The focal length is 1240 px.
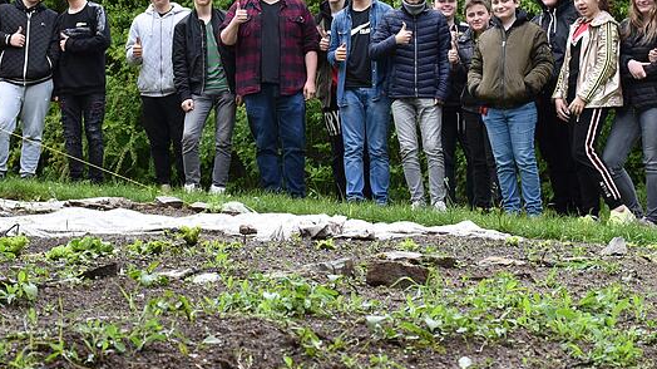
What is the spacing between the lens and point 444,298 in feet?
15.2

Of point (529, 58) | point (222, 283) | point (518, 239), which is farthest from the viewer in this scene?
point (529, 58)

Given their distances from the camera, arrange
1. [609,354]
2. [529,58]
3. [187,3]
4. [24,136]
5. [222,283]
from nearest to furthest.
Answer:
1. [609,354]
2. [222,283]
3. [529,58]
4. [24,136]
5. [187,3]

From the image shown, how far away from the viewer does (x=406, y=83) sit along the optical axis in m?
10.5

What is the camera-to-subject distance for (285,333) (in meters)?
3.93

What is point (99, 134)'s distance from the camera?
1175 cm

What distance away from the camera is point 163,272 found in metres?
5.00

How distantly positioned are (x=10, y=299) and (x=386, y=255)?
1873 mm

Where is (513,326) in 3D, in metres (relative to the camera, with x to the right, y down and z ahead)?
(0.63, 0.49, 4.23)

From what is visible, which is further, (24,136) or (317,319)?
(24,136)

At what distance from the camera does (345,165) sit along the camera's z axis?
10740 mm

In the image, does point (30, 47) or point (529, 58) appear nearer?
point (529, 58)

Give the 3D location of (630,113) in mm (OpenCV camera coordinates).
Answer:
(2265, -532, 9275)

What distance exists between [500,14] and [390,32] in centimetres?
105

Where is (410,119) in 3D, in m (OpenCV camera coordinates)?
(0.70, -0.55, 10.59)

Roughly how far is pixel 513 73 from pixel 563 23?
0.72 meters

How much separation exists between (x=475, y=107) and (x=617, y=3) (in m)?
5.14

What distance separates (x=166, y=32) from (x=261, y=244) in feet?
18.5

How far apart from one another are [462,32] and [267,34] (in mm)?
1713

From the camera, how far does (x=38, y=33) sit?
11747 mm

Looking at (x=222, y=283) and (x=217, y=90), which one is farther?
(x=217, y=90)

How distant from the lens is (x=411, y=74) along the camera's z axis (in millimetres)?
10455

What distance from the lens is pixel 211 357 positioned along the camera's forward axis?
368cm
